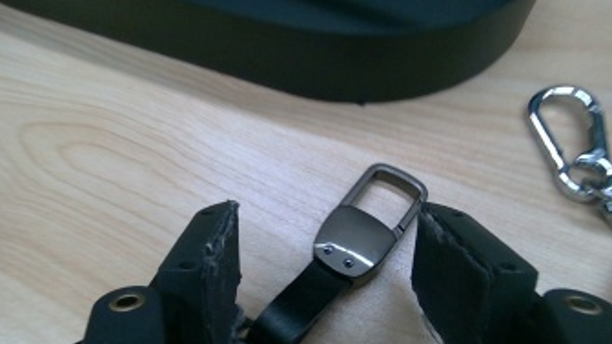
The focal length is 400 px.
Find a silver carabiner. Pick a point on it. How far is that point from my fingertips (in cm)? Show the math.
Where the fingertips would meet: at (325, 241), depth ≈ 11.2 cm
Silver carabiner: at (594, 161), depth ≈ 12.6 cm
Ahead = object depth - fingertip depth = 12.6 - 11.2 = 1.4 cm
Right of the fingertips ≈ 8.7 cm
Down from the fingertips ≈ -2.5 cm
Straight-line distance = √(ahead² + right² + down²) = √(1.4² + 8.7² + (-2.5)²) = 9.2 cm
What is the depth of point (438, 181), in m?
0.132
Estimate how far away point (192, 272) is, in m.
0.066
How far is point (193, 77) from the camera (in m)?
0.160
